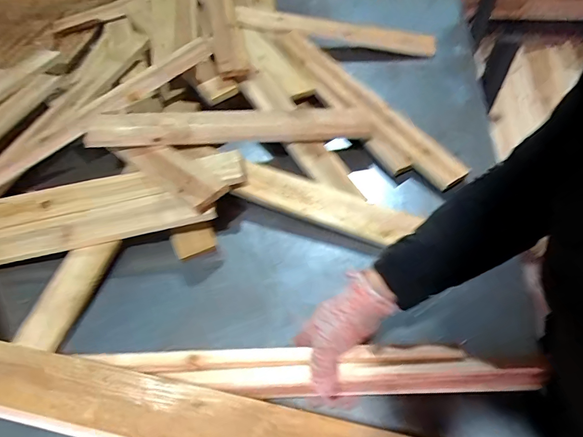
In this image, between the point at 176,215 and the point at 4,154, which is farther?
the point at 4,154

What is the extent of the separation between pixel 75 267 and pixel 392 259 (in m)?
0.462

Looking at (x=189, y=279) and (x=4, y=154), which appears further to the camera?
(x=4, y=154)

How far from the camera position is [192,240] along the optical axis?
62.0 centimetres

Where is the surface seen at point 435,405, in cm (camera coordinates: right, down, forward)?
(16.7, 21.7, 45.0)

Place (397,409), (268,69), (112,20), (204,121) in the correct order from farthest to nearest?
(112,20)
(268,69)
(204,121)
(397,409)

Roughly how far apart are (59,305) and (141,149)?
274 millimetres

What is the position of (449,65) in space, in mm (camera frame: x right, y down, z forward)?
(342, -330, 838)

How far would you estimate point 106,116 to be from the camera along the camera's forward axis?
67.1cm

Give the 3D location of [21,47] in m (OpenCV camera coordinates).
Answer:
(-0.726, -0.461, 1.044)

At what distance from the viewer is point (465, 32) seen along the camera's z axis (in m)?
0.902

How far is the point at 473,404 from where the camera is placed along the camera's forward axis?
17.78 inches

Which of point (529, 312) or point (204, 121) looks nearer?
point (529, 312)

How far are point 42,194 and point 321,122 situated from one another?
47.9cm

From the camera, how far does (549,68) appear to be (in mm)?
1112

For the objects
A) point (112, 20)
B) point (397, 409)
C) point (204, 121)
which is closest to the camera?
point (397, 409)

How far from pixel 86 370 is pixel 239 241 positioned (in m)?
0.307

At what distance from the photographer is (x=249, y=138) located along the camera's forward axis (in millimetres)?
665

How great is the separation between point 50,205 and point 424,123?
25.86 inches

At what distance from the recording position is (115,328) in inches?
21.01

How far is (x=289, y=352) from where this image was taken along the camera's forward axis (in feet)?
1.399

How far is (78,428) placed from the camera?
29.9 centimetres

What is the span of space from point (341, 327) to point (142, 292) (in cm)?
31.6
